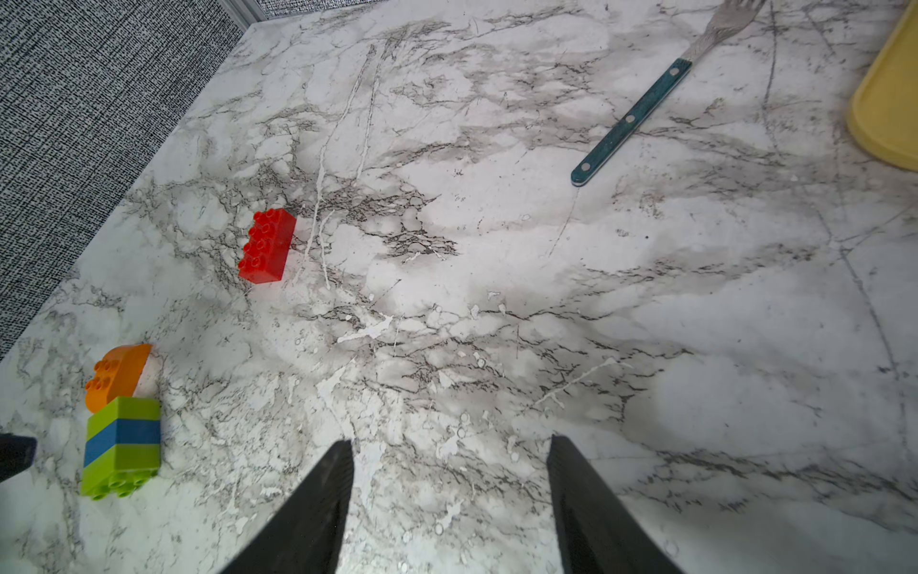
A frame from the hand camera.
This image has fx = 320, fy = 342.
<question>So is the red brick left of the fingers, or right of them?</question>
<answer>left</answer>
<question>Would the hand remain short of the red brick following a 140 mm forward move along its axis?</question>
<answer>yes</answer>
